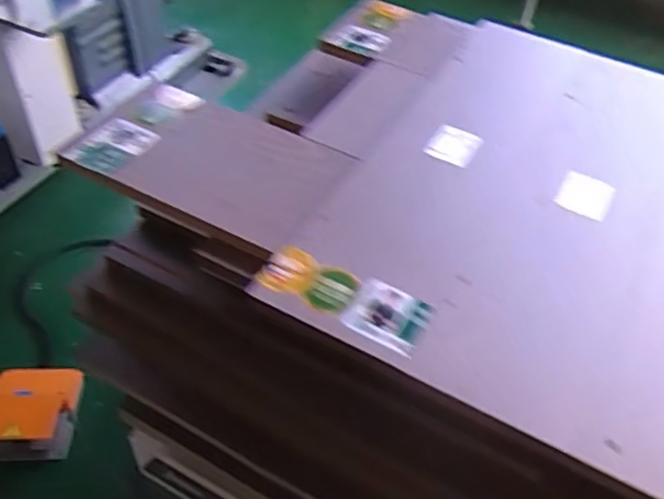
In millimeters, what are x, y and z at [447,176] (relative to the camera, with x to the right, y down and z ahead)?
(125, -79, 734)

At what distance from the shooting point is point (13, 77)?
1166 millimetres

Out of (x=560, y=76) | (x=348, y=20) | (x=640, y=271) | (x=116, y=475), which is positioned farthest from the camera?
(x=116, y=475)

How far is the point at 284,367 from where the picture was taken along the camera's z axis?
725mm

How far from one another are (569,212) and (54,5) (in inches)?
40.96

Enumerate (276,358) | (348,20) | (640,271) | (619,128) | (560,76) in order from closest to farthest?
(640,271) < (276,358) < (619,128) < (560,76) < (348,20)

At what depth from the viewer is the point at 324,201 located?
2.313 feet

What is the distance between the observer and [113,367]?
86.8cm

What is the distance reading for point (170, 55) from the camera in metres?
1.752

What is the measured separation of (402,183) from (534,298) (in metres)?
0.187

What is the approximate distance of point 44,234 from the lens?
6.392 feet

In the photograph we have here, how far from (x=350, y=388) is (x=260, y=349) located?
0.108 metres

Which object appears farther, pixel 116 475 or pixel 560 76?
pixel 116 475

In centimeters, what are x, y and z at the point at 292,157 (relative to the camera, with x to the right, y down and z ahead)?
(-4.6, -10.5, 77.4)

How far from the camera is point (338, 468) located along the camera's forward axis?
0.716m

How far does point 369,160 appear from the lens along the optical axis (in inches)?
29.70

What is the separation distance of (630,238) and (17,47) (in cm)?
101.9

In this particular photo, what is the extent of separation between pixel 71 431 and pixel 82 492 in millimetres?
139

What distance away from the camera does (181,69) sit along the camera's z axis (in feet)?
5.957

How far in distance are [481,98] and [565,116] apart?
4.05 inches

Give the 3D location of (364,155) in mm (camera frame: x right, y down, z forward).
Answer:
(37, -105, 760)

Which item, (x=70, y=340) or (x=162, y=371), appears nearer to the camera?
(x=162, y=371)

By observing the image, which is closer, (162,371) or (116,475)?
(162,371)
